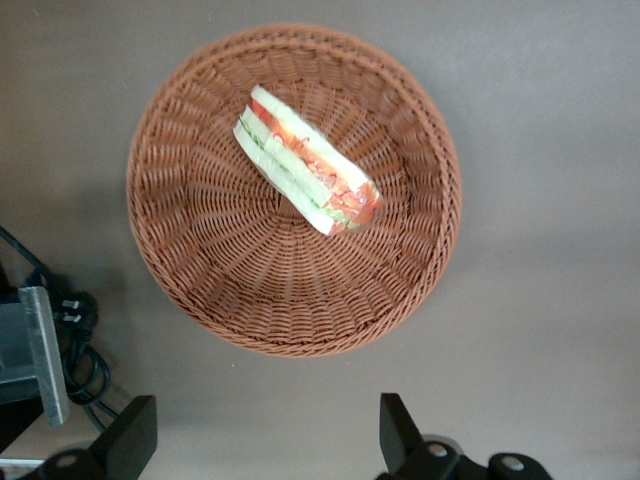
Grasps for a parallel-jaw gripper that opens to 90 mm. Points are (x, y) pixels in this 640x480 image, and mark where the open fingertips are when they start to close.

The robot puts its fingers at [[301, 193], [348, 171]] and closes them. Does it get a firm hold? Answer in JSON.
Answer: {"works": false, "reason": "too_narrow"}

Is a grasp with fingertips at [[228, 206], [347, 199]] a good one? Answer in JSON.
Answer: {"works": false, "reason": "finger_hits_object"}

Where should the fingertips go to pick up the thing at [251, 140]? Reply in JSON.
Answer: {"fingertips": [[297, 220], [342, 134]]}

